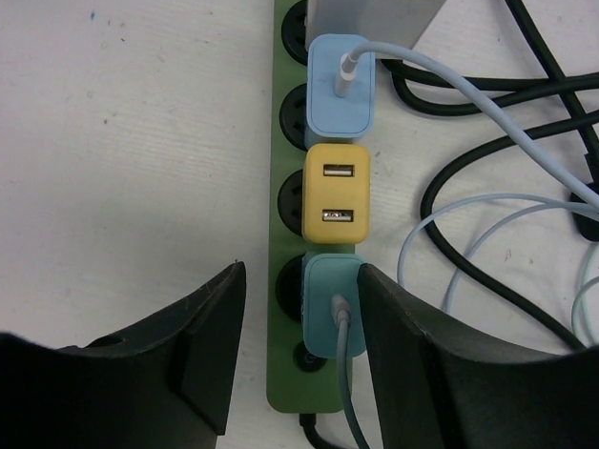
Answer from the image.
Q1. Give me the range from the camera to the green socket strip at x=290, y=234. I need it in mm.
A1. 191 millimetres

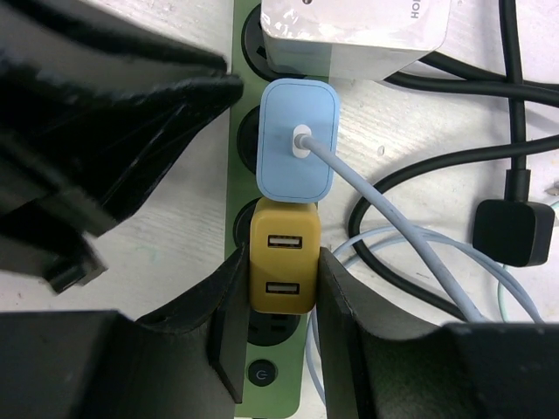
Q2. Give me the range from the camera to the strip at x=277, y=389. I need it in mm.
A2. 194 millimetres

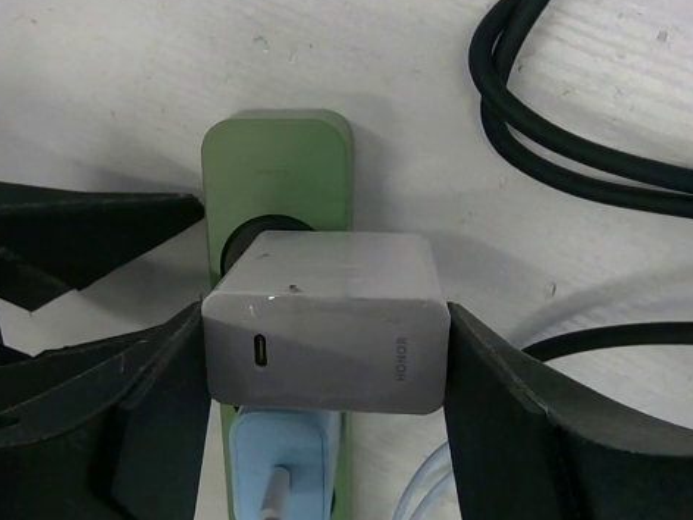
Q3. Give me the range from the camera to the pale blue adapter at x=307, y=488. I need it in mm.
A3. 158 millimetres

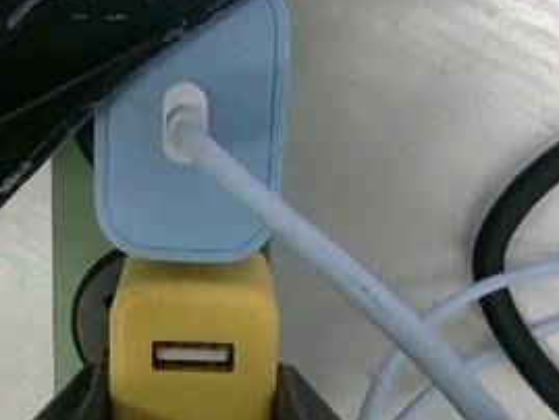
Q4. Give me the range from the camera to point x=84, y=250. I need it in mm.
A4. 166 millimetres

